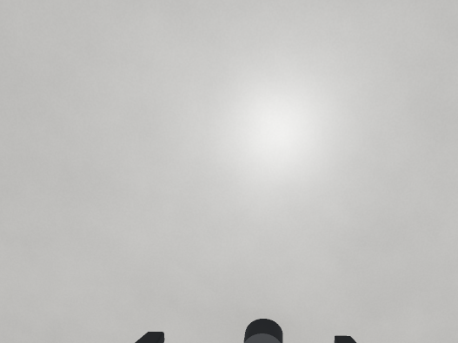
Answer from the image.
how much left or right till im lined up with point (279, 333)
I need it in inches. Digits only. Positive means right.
0.5
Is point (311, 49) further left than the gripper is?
No.
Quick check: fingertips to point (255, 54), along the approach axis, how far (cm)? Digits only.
1.1
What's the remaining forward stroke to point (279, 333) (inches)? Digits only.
0.2
